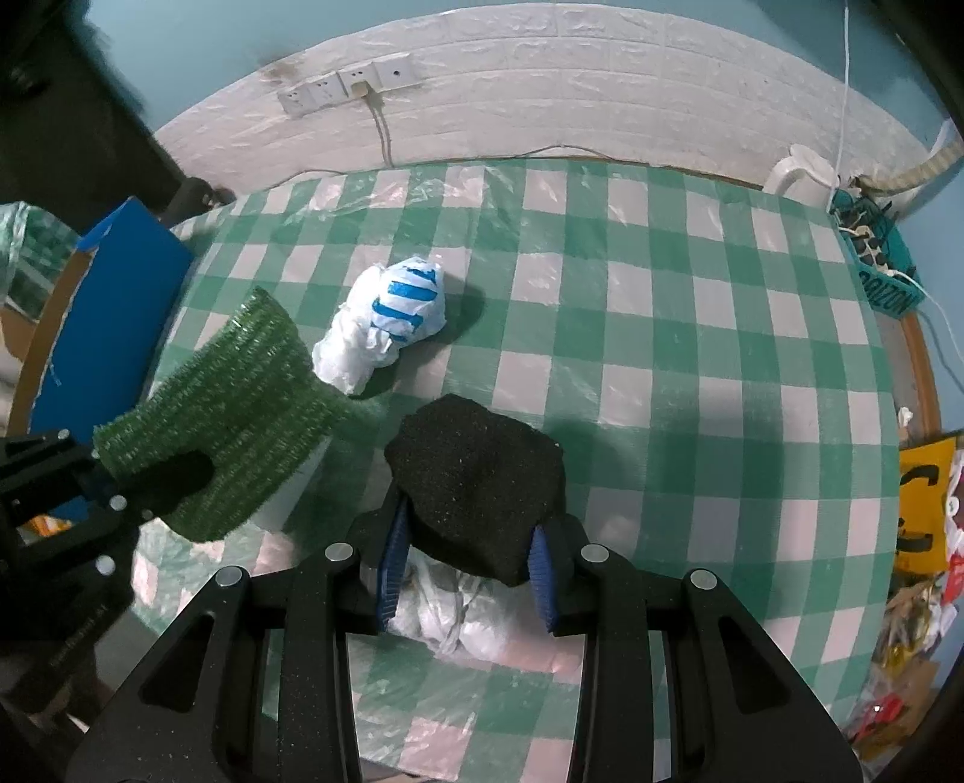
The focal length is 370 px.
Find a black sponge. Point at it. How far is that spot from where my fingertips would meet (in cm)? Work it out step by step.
Where the fingertips would meet: at (469, 492), depth ≈ 12.9 cm
Black sponge: at (480, 477), depth ≈ 10.1 cm
Ahead = object depth - fingertip depth = 10.1 - 12.9 = -2.8 cm
Right of the fingertips ≈ 0.3 cm
Down from the fingertips ≈ -1.2 cm
Straight-line distance = √(ahead² + right² + down²) = √((-2.8)² + 0.3² + (-1.2)²) = 3.1 cm
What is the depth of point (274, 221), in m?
0.275
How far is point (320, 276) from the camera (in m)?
0.254
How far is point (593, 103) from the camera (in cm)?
55.5
